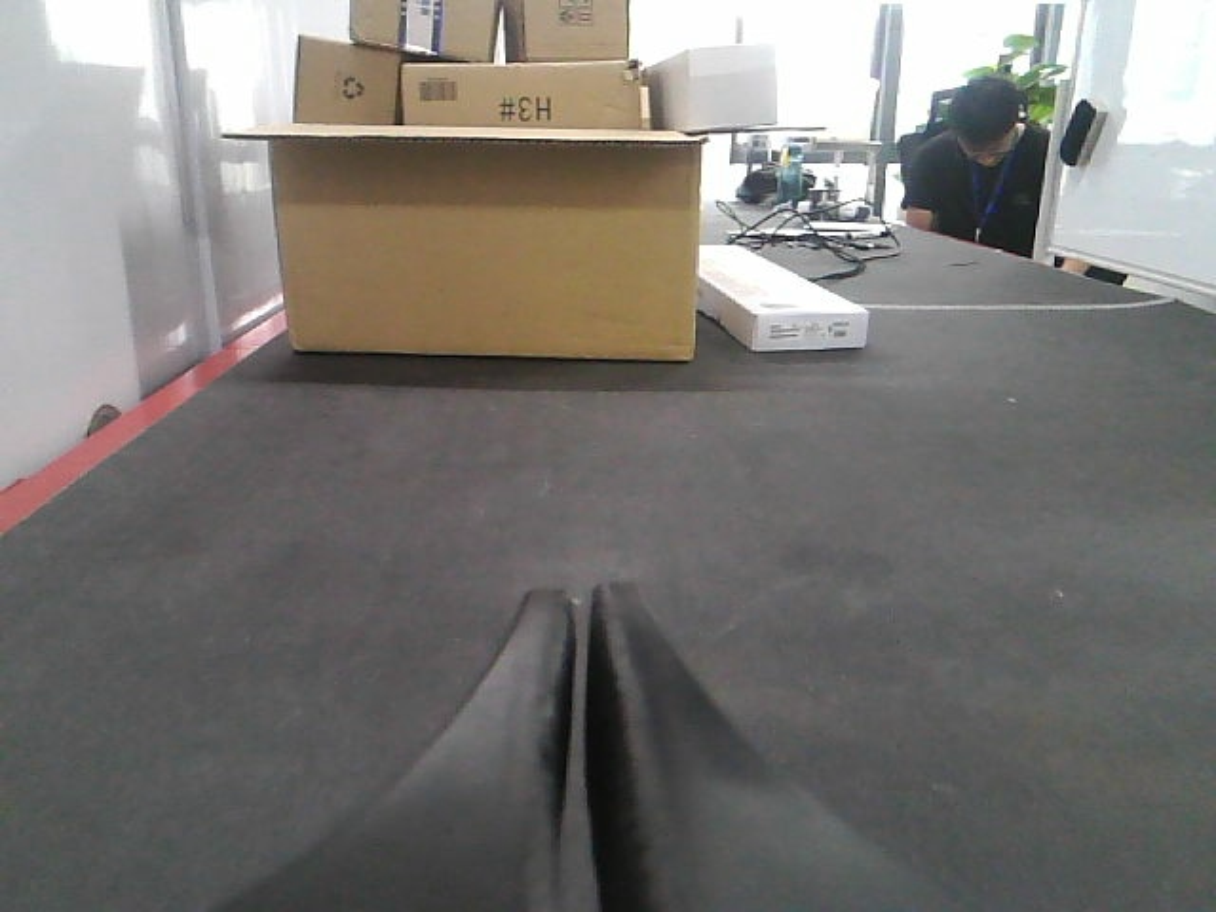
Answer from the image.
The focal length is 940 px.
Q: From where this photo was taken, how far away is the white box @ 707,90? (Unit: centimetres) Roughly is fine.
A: 88 cm
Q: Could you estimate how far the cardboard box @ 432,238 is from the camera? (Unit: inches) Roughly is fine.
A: 39 in
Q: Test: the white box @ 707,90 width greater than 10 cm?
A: No
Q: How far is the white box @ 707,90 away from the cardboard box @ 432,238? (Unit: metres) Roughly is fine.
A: 0.32 m
